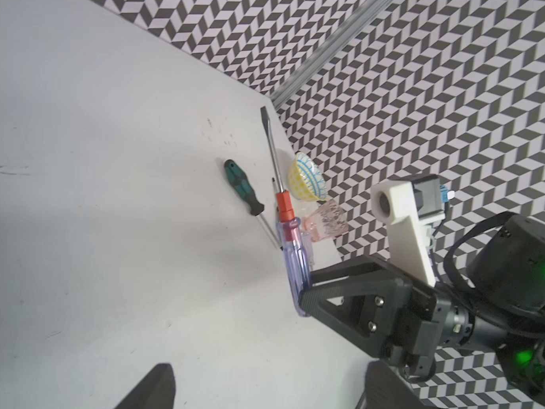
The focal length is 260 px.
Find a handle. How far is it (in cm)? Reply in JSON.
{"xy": [236, 175], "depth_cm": 45.4}
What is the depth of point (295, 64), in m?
0.768
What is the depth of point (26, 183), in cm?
24.5
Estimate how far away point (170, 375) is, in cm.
8.7
